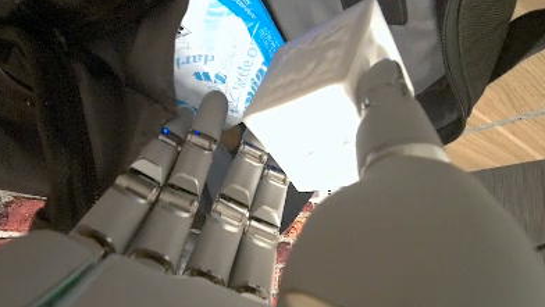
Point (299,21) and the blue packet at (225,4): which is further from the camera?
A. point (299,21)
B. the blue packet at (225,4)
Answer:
A
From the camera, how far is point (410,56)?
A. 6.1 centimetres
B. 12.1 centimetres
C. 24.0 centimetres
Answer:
C
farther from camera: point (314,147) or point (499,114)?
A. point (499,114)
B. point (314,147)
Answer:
A
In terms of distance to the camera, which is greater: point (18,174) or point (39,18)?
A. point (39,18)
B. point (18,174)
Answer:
B
